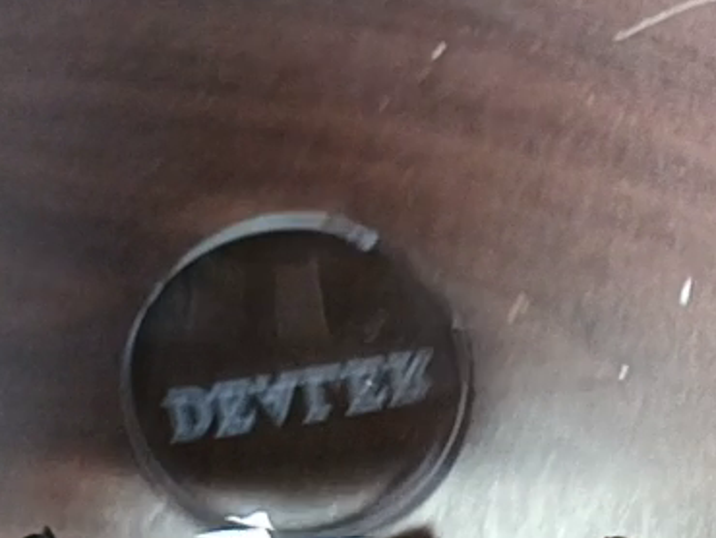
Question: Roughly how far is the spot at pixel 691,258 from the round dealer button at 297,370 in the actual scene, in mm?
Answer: 84 mm

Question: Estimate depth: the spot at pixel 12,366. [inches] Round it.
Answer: 4 in

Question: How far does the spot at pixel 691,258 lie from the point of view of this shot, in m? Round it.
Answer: 0.13 m

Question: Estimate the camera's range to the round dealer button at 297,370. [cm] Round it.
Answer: 12 cm

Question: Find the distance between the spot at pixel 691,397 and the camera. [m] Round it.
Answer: 0.13 m

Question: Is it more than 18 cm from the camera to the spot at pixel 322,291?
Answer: no

